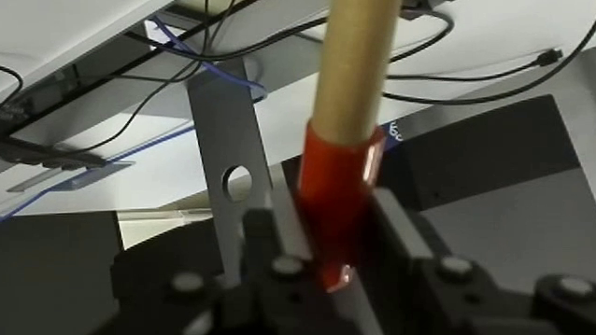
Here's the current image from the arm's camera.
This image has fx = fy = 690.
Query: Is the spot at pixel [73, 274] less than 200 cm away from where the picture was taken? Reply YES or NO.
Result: YES
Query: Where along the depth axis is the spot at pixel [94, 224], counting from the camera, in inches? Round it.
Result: ~59 in
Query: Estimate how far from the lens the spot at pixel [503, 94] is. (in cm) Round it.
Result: ~123 cm
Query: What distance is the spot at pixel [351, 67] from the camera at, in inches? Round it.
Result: ~6 in
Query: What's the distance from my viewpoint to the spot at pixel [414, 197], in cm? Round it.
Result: ~75 cm
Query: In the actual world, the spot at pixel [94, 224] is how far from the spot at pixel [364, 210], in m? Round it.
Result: ~1.43 m
